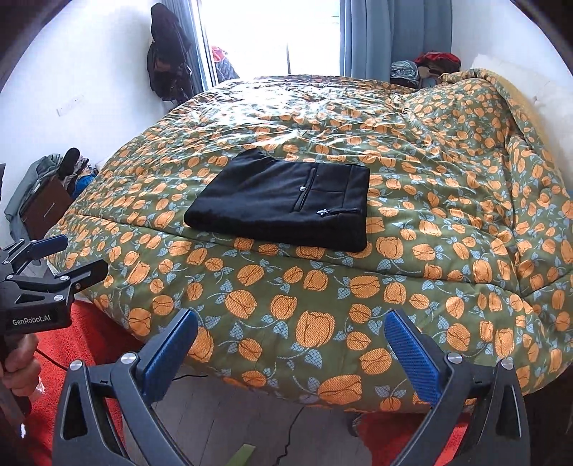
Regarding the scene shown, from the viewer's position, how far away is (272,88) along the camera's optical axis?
1081 mm

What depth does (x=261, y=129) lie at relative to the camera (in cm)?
65.1

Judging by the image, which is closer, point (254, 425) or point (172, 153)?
point (254, 425)

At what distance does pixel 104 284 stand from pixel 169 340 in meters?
0.382

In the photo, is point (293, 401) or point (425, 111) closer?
point (293, 401)

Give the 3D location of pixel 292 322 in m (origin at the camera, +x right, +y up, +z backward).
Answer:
(0.004, -0.095, -0.265)

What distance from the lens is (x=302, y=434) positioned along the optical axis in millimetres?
494

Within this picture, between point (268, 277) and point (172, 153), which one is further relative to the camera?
point (172, 153)

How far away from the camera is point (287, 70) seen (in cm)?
205.2

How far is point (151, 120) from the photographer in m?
1.927

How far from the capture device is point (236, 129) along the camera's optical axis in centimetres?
66.2

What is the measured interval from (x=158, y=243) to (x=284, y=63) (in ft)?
9.075

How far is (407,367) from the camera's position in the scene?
0.079 m

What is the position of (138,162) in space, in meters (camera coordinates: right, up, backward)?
(-0.550, 0.305, -0.621)

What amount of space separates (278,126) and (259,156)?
0.278m

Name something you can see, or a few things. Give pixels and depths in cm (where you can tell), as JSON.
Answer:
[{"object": "rug", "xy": [86, 344]}, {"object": "pants", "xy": [283, 201], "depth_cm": 36.4}, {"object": "floor", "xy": [229, 412], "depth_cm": 54.7}, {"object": "bedcover", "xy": [412, 169], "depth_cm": 47.2}]

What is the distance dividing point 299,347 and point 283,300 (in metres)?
0.069

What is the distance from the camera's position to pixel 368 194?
43.4 centimetres
